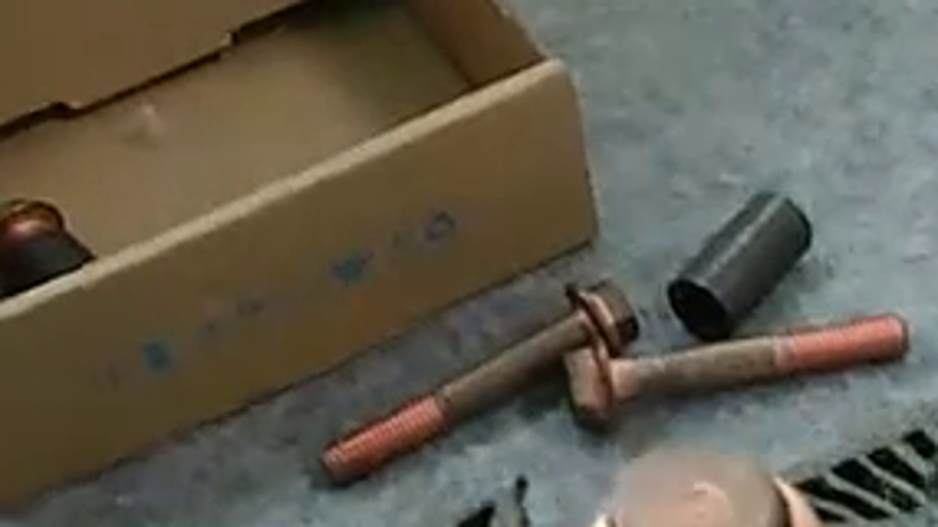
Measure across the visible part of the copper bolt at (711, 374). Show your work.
Actual size ≈ 7.3 cm
Opposite edges: (571, 389), (902, 354)
Size in pixels = √((902 − 571)² + (389 − 354)²) = 333 px
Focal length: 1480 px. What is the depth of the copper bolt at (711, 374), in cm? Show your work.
Distance from the camera = focal length × actual size / size in pixels = 1480 × 7.3 / 333 = 32.4 cm
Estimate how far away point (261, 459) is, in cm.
32.8
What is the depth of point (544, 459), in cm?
31.8
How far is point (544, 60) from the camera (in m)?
0.34
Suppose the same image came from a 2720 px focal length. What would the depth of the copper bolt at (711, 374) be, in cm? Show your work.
Distance from the camera = focal length × actual size / size in pixels = 2720 × 7.3 / 333 = 59.6 cm
